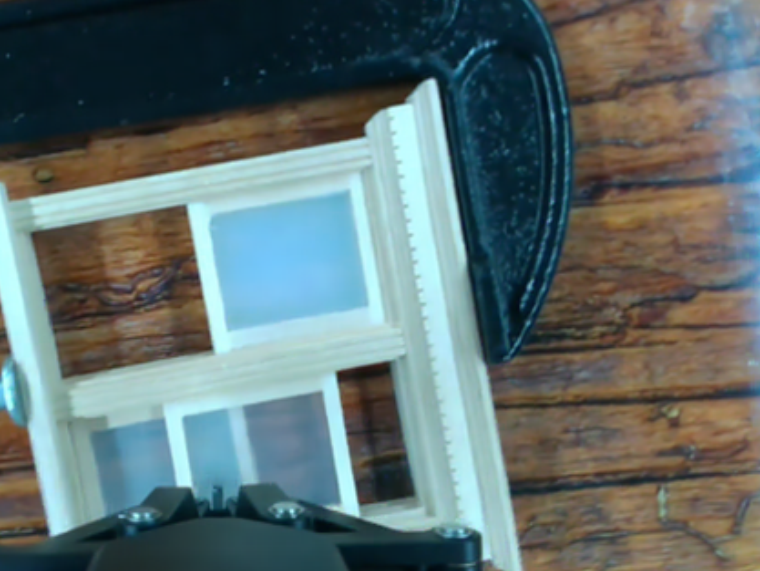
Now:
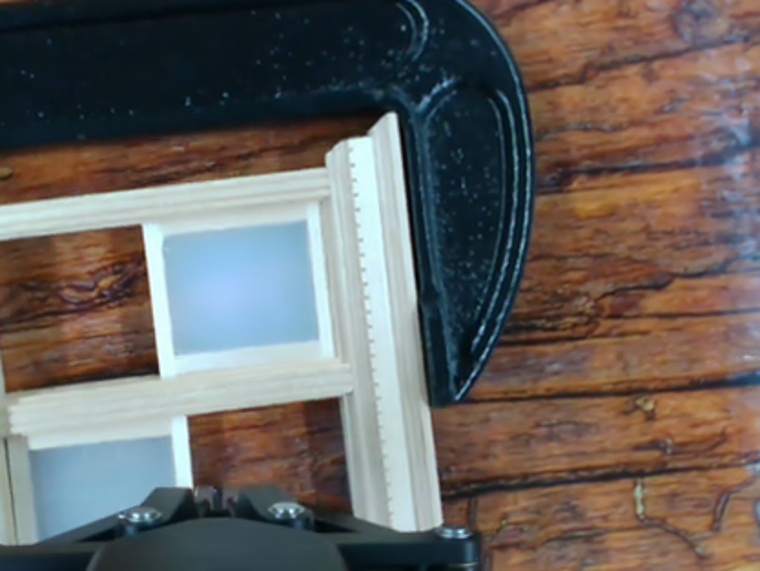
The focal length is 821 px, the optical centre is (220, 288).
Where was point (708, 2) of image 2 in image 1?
[738, 24]
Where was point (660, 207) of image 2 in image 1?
[688, 221]
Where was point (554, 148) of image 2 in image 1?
[588, 162]
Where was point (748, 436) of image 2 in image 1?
out of view
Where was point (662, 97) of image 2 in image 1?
[692, 115]
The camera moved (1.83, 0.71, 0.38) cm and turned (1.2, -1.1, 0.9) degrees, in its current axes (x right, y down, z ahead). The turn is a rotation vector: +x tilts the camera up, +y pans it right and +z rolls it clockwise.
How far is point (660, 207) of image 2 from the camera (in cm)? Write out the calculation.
Match in image 1: (688, 221)
Lens distortion: small
With the camera's turn undone = (688, 221) rotated by (-1.2, 1.1, -0.9) degrees = (707, 230)
Parallax in x = 707 − 660 = 47 px
Pixels from centre = 707 − 220 = 487 px
Depth = (focal length × move right − pixels from centre × move ahead) / parallax = (821 × 1.83 − 487 × 0.38) / 47 = (1502.43 − 185.06) / 47 = 1317.37 / 47 = 28.0 cm
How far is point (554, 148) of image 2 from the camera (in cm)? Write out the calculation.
Match in image 1: (588, 162)
Lens distortion: small
With the camera's turn undone = (588, 162) rotated by (-1.2, 1.1, -0.9) degrees = (604, 173)
Parallax in x = 604 − 554 = 50 px
Pixels from centre = 604 − 220 = 384 px
Depth = (focal length × move right − pixels from centre × move ahead) / parallax = (821 × 1.83 − 384 × 0.38) / 50 = (1502.43 − 145.92) / 50 = 1356.51 / 50 = 27.1 cm
